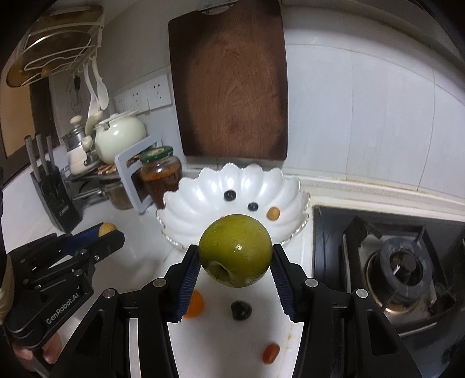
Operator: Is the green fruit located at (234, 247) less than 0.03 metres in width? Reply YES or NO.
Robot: NO.
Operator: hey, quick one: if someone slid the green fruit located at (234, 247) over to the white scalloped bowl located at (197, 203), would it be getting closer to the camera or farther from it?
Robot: farther
